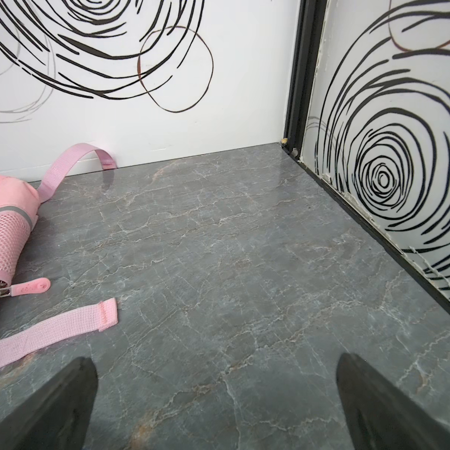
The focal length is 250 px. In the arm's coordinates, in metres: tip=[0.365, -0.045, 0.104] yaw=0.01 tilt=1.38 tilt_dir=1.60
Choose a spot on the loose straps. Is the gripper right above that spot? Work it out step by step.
Loose straps: pixel (46, 332)
Spot straight below the gripper: (223, 445)
Gap right in the picture ≈ -0.148 m
Gap up in the picture ≈ 0.073 m
Picture right, in the arm's axes = (cos(yaw), sin(yaw)) = (cos(0.01), sin(0.01)) = (1.000, 0.010)
Picture up, in the arm's axes = (-sin(yaw), cos(yaw)) = (-0.010, 1.000)
Move = gap right · picture right + gap up · picture up = -0.148 · (1.000, 0.010) + 0.073 · (-0.010, 1.000) = (-0.149, 0.072) m
Target = tip + move = (0.365, -0.045) + (-0.149, 0.072) = (0.216, 0.027) m
Distance to move = √((-0.149)² + 0.072²) = 0.165 m
Lined up (within 0.02 m)? 0.165 ≥ 0.02, so no
